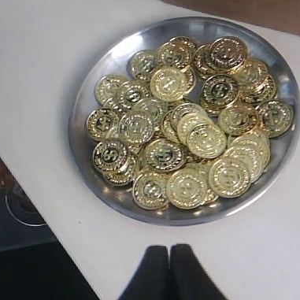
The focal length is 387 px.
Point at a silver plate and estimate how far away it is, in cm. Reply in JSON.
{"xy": [85, 157], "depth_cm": 34.8}
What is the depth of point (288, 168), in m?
0.32
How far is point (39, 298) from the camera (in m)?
0.51
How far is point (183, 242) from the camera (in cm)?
32.0
